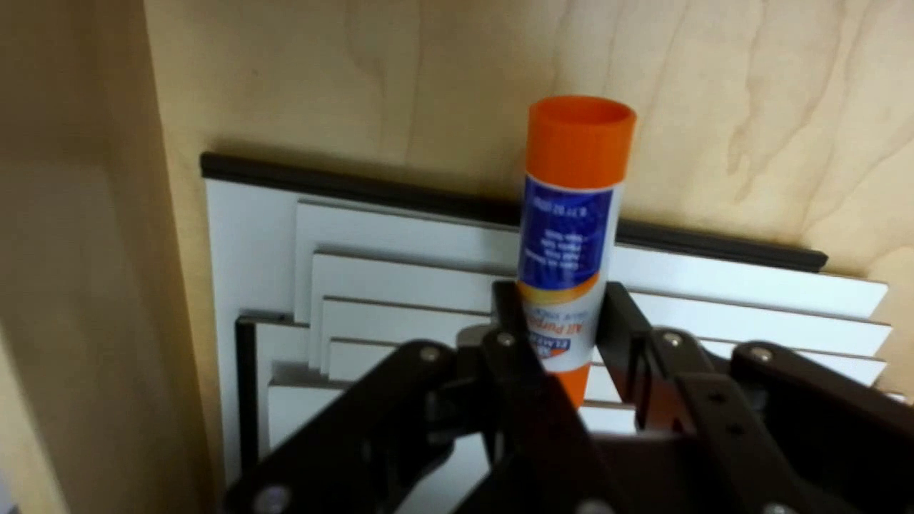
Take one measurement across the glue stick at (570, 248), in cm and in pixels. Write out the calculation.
True size ~ 2.6 cm
Endpoints: (520, 240), (610, 256)
Size in pixels = sqrt((610 - 520)**2 + (256 - 240)**2) = 91 px
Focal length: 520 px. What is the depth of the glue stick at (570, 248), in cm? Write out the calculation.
Depth = focal length * true size / size in pixels = 520 * 2.6 / 91 = 14.9 cm
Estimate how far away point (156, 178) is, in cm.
16.9
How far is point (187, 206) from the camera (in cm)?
18.4
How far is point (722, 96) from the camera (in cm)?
18.1
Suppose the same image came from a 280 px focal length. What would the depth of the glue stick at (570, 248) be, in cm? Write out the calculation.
Depth = focal length * true size / size in pixels = 280 * 2.6 / 91 = 8.0 cm
